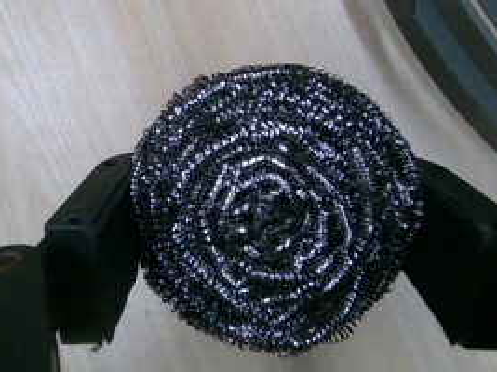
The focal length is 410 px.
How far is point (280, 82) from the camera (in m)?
0.07
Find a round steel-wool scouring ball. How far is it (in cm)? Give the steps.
Pixel: (274, 172)
Endpoints: (140, 140), (398, 268)
Size in the image = √((398 − 140)² + (268 − 140)²) = 288 px
Real size ≈ 5.6 cm
Depth = focal length × real size ÷ size in the image = 410 × 5.6 ÷ 288 = 8.0 cm
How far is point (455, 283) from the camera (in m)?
0.07
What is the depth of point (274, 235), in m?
0.07
